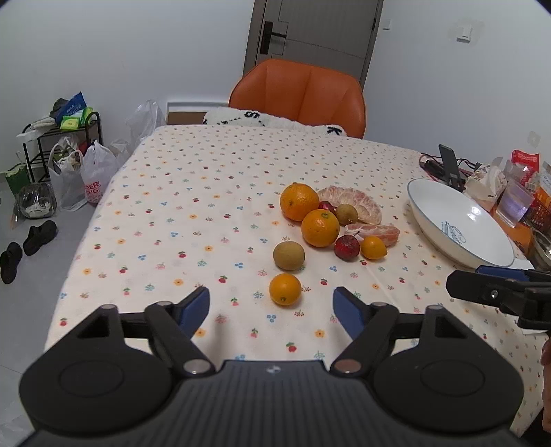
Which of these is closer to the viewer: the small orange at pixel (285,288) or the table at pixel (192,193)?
The small orange is in front.
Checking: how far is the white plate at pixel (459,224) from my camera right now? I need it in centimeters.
Its depth is about 35.0 cm.
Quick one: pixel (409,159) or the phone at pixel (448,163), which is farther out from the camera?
Pixel (409,159) sits farther back.
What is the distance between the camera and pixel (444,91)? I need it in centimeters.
It's 97.6 cm away.
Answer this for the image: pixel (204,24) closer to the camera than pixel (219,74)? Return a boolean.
true
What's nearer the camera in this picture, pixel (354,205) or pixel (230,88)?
Pixel (354,205), I think.
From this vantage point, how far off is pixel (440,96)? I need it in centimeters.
It's 101.4 cm away.
